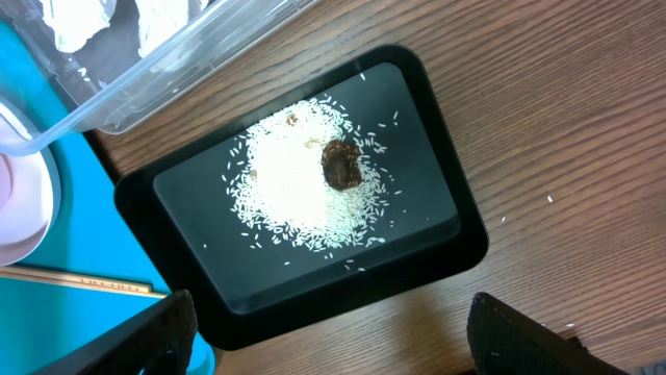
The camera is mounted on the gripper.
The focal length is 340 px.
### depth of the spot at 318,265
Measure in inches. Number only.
12.9

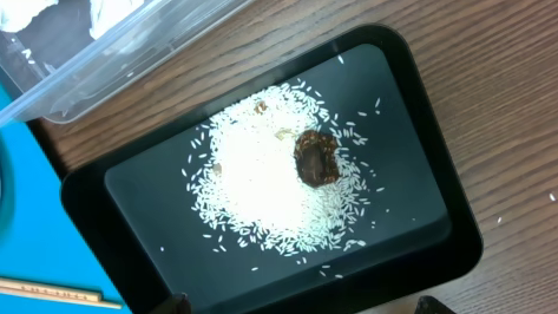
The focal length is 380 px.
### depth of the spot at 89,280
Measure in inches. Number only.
13.9

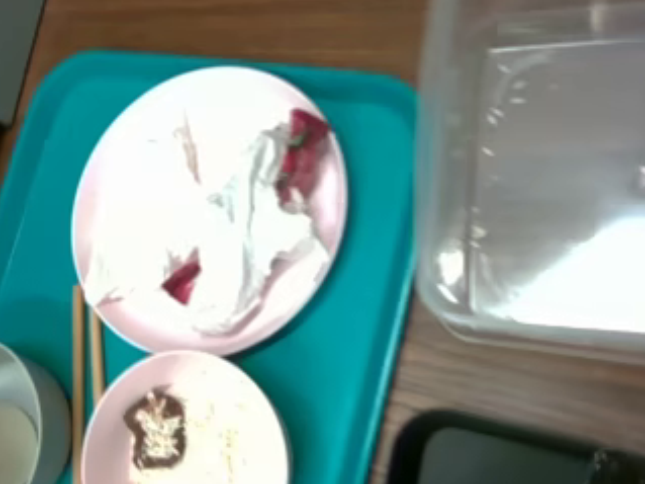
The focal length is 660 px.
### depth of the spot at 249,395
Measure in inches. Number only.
14.1

